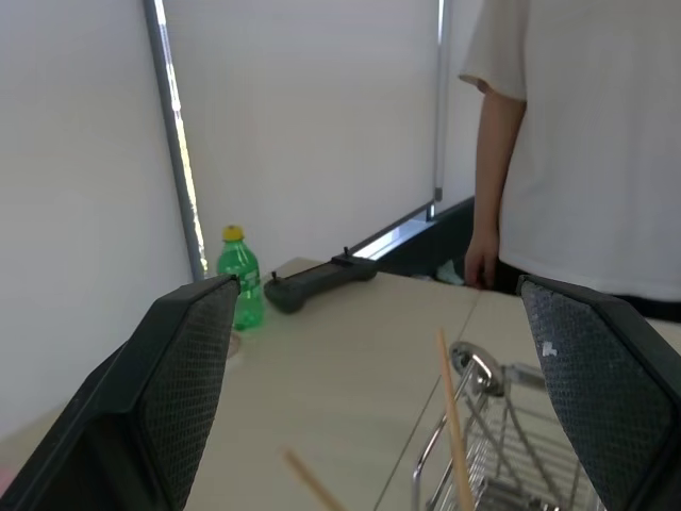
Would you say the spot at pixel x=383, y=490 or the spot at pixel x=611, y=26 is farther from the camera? I'd go with the spot at pixel x=611, y=26.
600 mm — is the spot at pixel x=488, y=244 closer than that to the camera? No
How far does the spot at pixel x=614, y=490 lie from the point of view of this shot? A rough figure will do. It's 70 mm away.
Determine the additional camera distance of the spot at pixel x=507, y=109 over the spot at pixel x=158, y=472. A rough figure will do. Around 711 mm deeper.
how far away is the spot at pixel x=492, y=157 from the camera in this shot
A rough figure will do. Roughly 808 mm.
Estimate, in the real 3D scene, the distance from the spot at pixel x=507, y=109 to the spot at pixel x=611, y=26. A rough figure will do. Looks like 196 mm.
